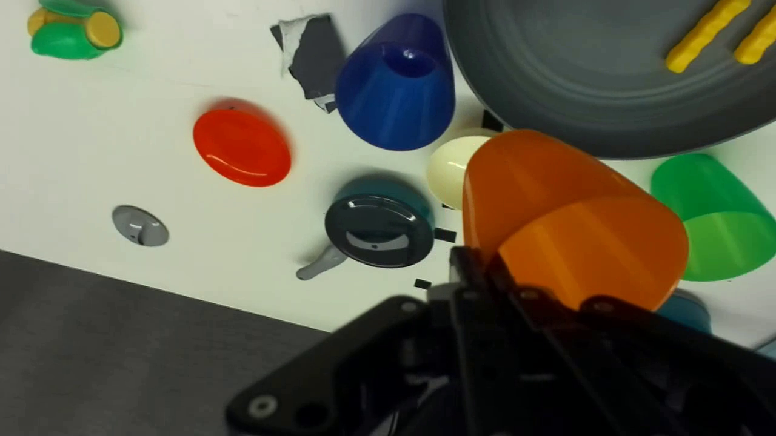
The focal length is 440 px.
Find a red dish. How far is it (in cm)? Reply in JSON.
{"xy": [242, 145], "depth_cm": 42.3}
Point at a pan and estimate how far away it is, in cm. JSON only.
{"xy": [379, 223], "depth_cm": 43.8}
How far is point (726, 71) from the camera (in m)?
0.290
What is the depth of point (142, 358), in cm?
101.9
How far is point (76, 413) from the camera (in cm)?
93.3
